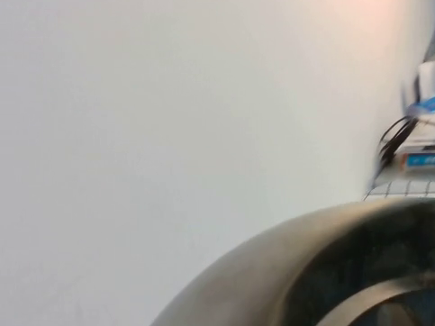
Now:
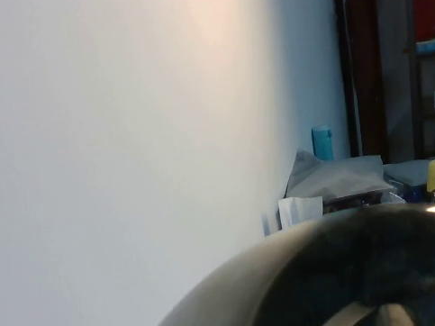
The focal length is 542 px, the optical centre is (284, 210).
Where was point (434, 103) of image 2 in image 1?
out of view
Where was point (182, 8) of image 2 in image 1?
out of view
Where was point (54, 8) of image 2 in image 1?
out of view
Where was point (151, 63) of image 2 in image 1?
out of view
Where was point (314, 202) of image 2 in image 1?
out of view
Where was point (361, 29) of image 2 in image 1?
out of view
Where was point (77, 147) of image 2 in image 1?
out of view
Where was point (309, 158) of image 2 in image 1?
out of view
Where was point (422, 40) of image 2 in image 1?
out of view
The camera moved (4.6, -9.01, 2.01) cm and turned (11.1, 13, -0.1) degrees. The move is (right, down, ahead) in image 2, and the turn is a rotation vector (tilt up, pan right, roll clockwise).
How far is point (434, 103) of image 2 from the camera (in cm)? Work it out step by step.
In image 1: out of view, so can't triangulate
Depth by eye ≈ 436.4 cm
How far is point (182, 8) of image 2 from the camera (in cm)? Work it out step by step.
In image 1: out of view, so can't triangulate
Depth by eye ≈ 128.8 cm
